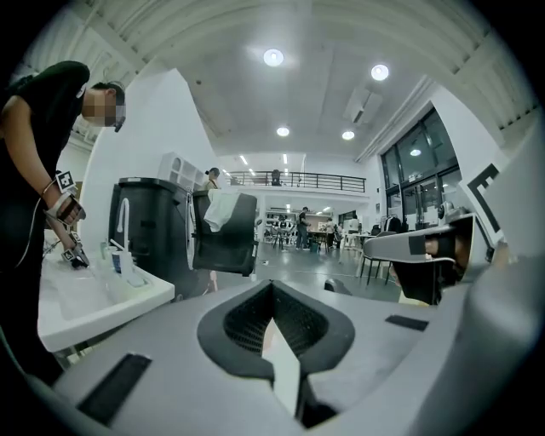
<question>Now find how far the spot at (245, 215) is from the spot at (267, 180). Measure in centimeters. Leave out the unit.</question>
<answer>579.4</answer>
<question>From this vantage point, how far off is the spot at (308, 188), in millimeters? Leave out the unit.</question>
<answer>5803</answer>
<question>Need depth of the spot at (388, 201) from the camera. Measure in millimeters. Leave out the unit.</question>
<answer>4313</answer>
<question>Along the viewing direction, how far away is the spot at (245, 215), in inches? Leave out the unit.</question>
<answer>34.9</answer>
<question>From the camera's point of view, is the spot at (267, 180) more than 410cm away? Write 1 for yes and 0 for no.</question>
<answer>1</answer>
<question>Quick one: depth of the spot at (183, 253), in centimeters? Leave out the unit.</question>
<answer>100.2</answer>
